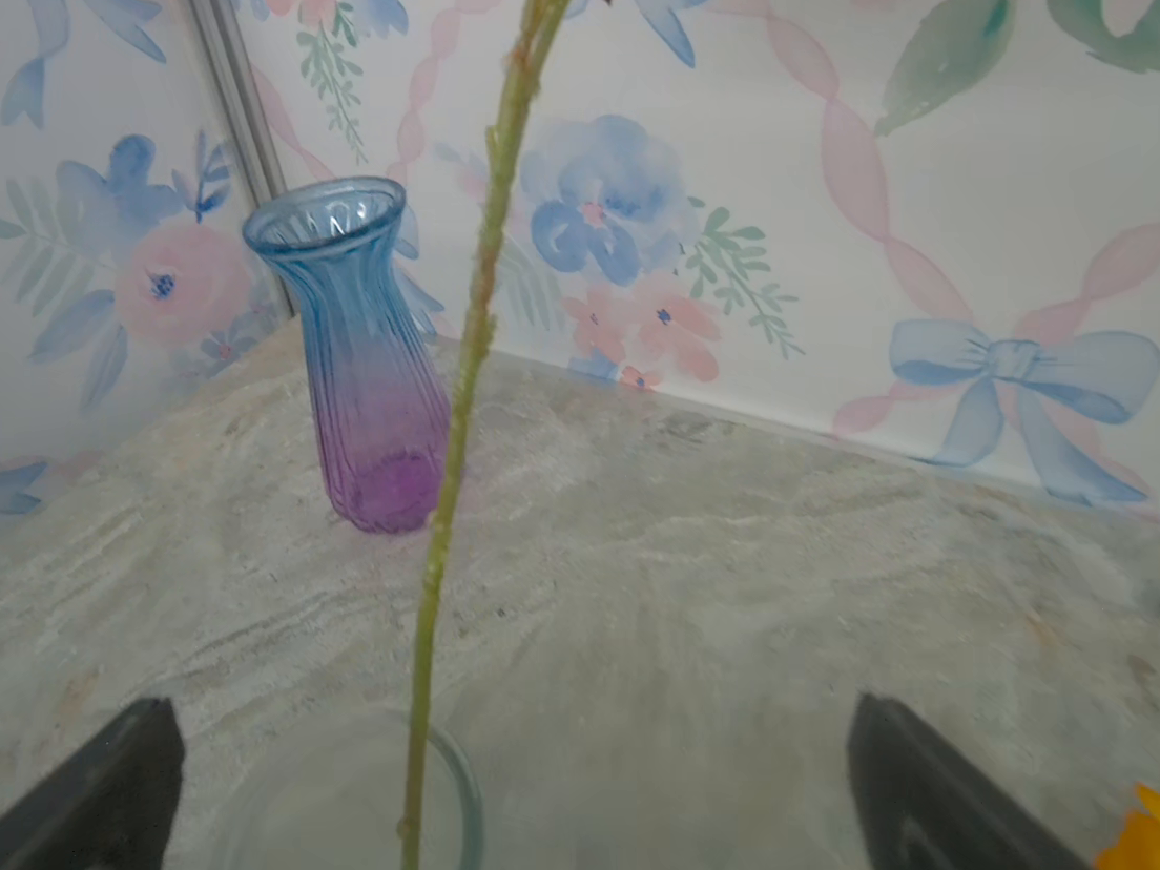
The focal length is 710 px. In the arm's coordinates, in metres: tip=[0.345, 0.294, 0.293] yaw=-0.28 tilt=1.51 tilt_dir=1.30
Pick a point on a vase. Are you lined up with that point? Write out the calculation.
Vase: at (370, 425)
Going straight down, the gripper lands: below the image
Error right in the image ≈ -0.116 m
Error up in the image ≈ 0.325 m
Image right, in the arm's axes = (cos(yaw), sin(yaw)) = (cos(-0.28), sin(-0.28)) = (0.961, -0.276)
Image up, in the arm's axes = (-sin(yaw), cos(yaw)) = (0.276, 0.961)
Move = error right × image right + error up × image up = -0.116 × (0.961, -0.276) + 0.325 × (0.276, 0.961) = (-0.022, 0.344) m
Target = tip + move = (0.345, 0.294) + (-0.022, 0.344) = (0.323, 0.638) m
Length of the move = √((-0.022)² + 0.344²) = 0.345 m
Lined up (within 0.02 m)? 0.345 ≥ 0.02, so no
